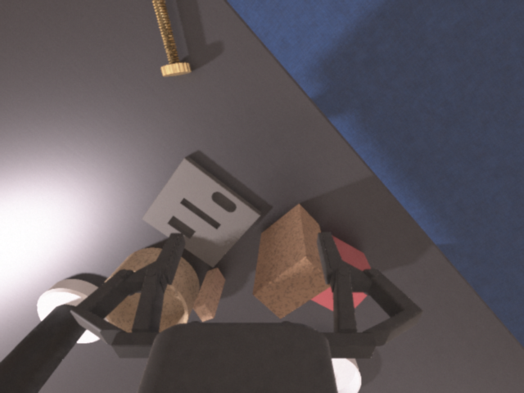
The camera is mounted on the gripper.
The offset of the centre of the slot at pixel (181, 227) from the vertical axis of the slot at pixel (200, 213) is 0.028 metres.
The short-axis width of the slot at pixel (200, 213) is 0.008 metres.
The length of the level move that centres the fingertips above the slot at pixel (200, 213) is 0.074 metres.
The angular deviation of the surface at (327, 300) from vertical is 90 degrees.
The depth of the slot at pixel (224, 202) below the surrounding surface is 0.007 metres.
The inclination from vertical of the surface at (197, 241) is 90 degrees.
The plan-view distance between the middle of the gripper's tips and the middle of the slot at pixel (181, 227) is 0.101 metres.
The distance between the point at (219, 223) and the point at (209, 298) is 0.076 metres.
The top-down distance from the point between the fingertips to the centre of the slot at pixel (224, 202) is 0.045 metres.
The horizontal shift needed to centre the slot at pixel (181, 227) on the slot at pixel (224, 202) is 0.057 metres.
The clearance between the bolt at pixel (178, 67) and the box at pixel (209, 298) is 0.206 metres.
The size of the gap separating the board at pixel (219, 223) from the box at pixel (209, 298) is 0.006 metres.
